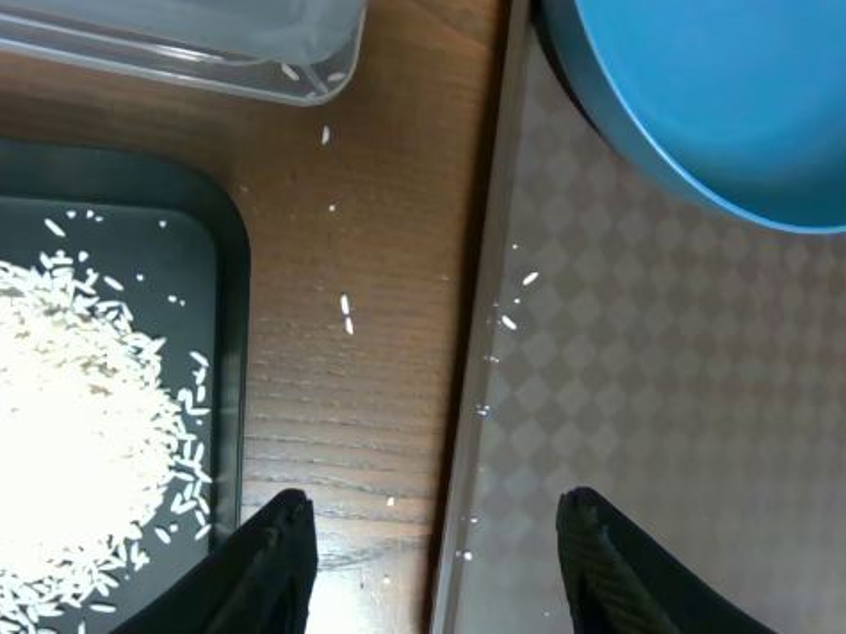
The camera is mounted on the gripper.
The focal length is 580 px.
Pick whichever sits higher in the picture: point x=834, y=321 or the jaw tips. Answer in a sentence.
Point x=834, y=321 is higher in the picture.
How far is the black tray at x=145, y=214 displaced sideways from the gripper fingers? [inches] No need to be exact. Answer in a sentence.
The side-to-side move that centers the gripper on the black tray at x=145, y=214 is 4 in left.
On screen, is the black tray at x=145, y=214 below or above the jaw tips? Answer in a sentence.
The black tray at x=145, y=214 appears above the jaw tips in the photo.
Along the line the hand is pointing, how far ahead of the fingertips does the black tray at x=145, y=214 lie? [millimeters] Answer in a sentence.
The forward offset of the black tray at x=145, y=214 from the gripper's fingertips along the approach axis is 106 mm.
